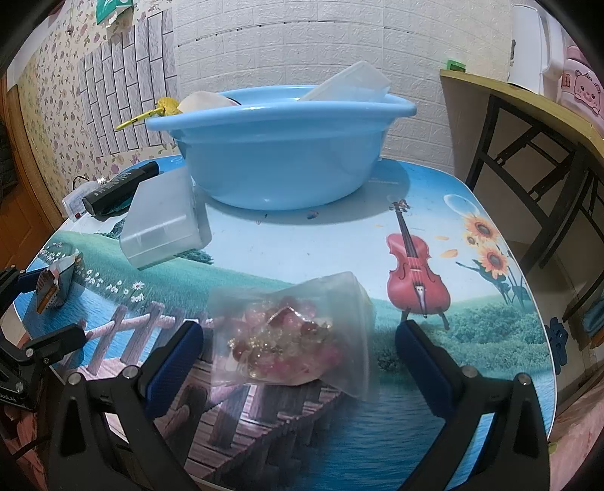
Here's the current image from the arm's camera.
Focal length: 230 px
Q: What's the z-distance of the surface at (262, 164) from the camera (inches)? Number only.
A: 5.6
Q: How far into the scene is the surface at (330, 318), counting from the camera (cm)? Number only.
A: 12.1
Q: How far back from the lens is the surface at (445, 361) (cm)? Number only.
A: 6.7
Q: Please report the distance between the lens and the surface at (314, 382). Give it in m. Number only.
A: 0.097
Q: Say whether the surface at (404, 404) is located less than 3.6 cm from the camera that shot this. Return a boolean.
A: false
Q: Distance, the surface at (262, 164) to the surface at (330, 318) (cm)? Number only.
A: 10.3
